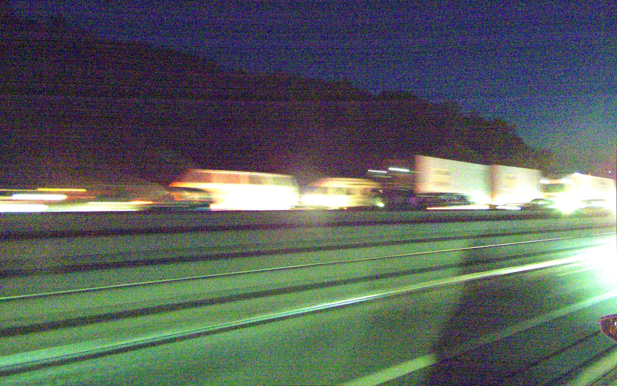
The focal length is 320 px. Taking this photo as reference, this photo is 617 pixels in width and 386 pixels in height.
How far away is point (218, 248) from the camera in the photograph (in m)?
2.33

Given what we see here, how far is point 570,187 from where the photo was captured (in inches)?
1310

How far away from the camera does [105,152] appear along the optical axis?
2695 inches

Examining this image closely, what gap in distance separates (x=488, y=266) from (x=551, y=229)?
1835mm

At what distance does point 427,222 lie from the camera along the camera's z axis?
3696mm

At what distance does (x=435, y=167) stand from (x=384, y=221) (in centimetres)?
1921

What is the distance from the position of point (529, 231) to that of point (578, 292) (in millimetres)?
1280

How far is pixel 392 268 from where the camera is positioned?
3214 millimetres

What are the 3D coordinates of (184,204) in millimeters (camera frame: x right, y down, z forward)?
(-3923, 264, 9816)

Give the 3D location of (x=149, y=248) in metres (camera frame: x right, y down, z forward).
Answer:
(-1.04, 0.33, 2.04)

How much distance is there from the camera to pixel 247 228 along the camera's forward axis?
2.59 m

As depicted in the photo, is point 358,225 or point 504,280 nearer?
point 358,225

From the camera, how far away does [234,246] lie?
93.7 inches

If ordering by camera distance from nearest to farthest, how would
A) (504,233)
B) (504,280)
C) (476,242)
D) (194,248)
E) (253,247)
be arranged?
(194,248), (253,247), (476,242), (504,233), (504,280)

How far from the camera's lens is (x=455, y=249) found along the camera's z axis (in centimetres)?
371

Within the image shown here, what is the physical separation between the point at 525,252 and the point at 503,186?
2426 centimetres

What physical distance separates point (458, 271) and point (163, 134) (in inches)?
2710

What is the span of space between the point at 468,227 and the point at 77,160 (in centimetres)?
7201

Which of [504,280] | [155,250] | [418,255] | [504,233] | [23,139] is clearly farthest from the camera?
[23,139]

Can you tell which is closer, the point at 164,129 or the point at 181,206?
the point at 181,206

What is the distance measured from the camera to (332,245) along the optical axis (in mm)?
2874

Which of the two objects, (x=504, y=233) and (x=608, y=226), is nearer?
(x=504, y=233)

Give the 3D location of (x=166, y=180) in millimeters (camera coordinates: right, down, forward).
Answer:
(-7523, -738, 16477)
